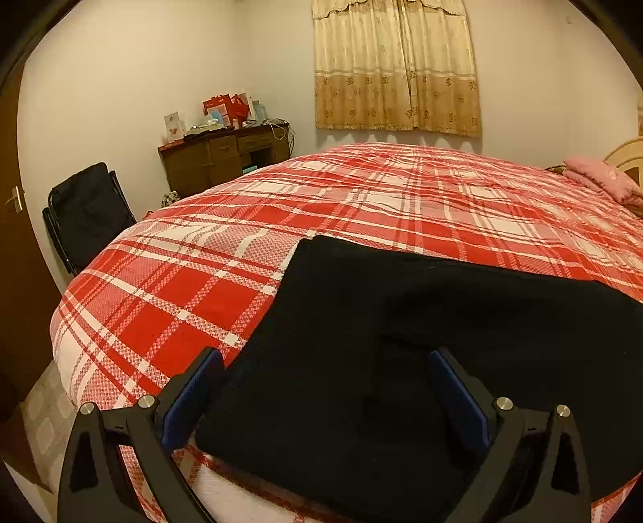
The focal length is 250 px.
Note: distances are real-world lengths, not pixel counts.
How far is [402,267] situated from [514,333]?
72 mm

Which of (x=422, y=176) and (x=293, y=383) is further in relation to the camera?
(x=422, y=176)

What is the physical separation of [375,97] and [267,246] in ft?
7.214

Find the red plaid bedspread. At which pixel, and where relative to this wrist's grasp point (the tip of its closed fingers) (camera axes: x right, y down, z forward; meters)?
(181, 290), offset (-0.092, -0.027, 0.011)

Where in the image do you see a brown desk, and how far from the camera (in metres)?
(225, 157), 1.487 metres

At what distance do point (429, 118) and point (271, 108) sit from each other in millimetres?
1548

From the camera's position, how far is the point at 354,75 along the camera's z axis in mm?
1620

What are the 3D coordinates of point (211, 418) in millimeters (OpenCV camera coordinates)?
(-40, 50, 72)

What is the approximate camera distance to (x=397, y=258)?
13.2 cm

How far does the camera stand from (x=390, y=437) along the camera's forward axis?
0.068 meters

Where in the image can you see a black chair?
(88, 209)

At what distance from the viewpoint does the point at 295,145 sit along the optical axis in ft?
7.354

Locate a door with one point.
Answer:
(15, 241)

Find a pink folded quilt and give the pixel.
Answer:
[598,177]

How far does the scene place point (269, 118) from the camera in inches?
82.97

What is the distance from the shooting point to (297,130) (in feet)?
7.039

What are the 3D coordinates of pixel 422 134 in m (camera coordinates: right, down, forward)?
(0.868, -1.260, 1.786)

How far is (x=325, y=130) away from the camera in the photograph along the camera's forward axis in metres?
2.063

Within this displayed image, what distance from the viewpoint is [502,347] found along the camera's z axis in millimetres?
92

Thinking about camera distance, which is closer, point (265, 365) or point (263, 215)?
point (265, 365)

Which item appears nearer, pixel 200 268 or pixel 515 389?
pixel 515 389

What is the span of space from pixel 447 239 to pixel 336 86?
7.437 ft
